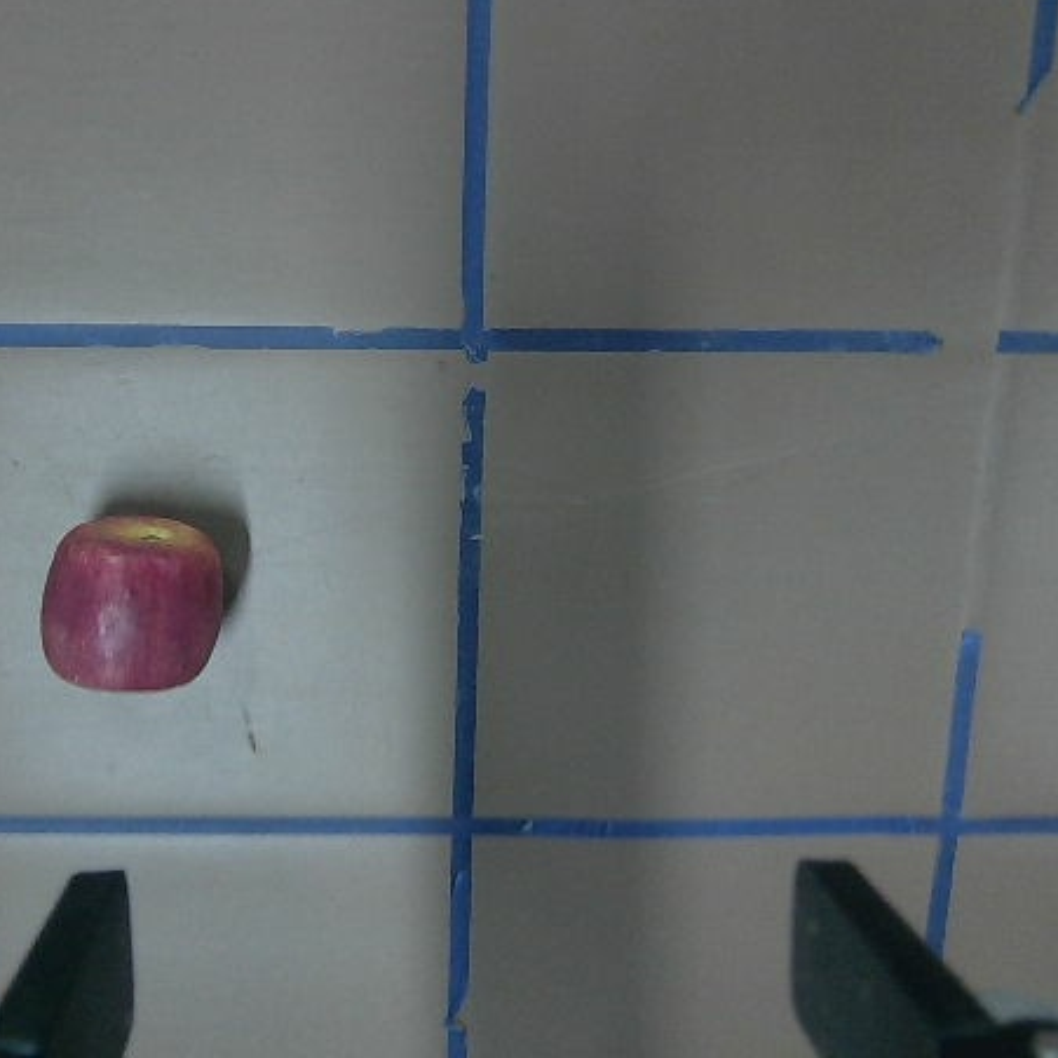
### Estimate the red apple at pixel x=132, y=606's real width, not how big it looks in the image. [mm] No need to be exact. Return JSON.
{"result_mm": 73}

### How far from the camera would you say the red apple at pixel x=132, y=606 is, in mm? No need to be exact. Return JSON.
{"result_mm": 443}

